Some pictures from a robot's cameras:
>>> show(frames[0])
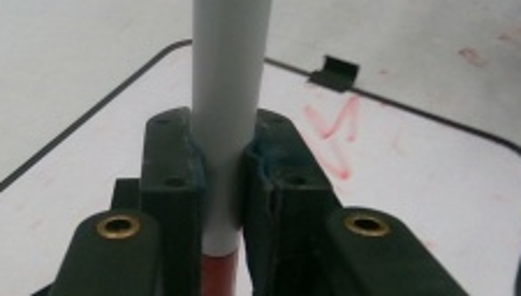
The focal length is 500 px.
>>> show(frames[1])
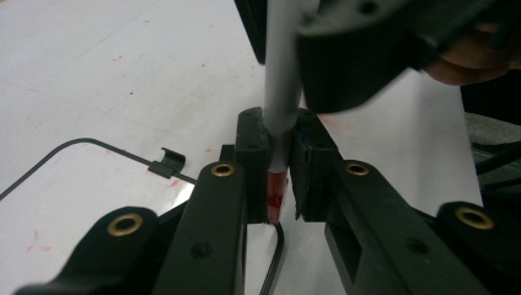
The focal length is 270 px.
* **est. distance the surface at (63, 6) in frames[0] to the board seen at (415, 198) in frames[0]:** 202 millimeters
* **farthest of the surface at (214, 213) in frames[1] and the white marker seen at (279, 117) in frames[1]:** the white marker seen at (279, 117) in frames[1]
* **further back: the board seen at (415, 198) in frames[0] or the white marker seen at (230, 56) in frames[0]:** the board
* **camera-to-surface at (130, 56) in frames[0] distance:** 232 millimeters
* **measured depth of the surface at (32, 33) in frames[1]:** 268 millimeters
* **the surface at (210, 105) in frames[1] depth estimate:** 215 millimeters
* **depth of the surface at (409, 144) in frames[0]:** 199 millimeters
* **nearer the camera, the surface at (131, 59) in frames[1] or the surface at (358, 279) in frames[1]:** the surface at (358, 279) in frames[1]
